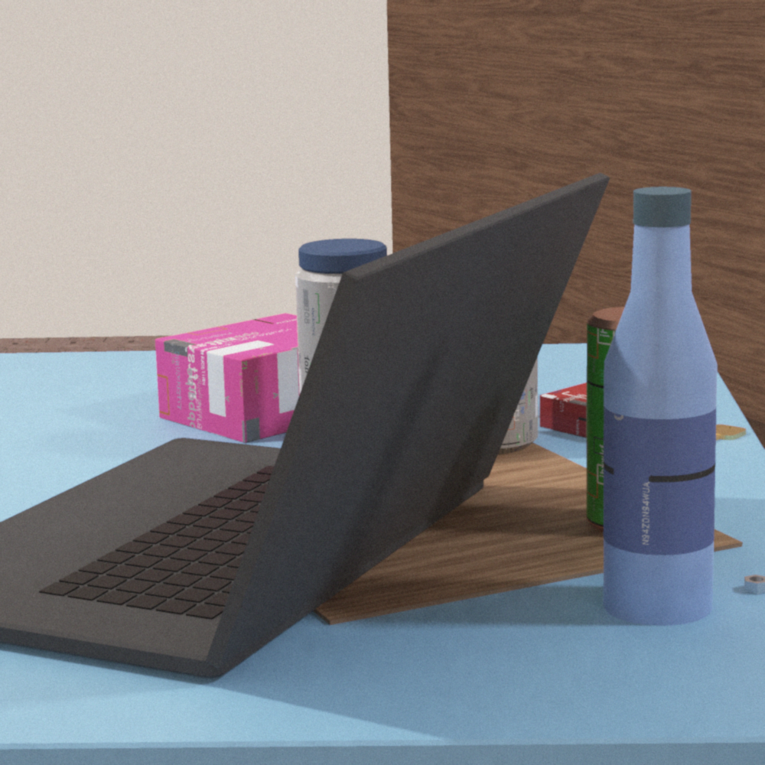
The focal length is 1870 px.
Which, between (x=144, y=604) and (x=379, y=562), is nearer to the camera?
(x=144, y=604)

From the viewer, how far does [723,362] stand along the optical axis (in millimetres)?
4767

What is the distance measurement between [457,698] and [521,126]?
466.4 cm

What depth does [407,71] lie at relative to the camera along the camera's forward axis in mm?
6052

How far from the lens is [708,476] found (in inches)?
39.25

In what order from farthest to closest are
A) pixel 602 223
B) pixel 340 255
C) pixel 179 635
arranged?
pixel 602 223
pixel 340 255
pixel 179 635

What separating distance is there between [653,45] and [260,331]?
11.756 feet

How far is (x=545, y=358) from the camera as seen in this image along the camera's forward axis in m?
1.625

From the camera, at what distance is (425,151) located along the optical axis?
236.74 inches

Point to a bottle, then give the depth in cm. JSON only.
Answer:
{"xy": [659, 430], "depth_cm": 98.0}

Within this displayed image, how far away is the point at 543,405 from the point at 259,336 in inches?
8.88

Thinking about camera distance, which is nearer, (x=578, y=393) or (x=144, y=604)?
(x=144, y=604)

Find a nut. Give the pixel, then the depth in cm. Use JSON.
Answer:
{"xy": [754, 584], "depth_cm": 104.7}

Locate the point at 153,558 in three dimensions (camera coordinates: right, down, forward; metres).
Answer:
(-0.133, 0.102, 1.085)

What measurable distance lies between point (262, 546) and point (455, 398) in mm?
217

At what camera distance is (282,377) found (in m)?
1.395

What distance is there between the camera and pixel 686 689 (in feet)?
3.024

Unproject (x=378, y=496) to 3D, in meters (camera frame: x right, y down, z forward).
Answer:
(-0.002, 0.063, 1.043)

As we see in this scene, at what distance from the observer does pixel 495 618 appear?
1.022 metres
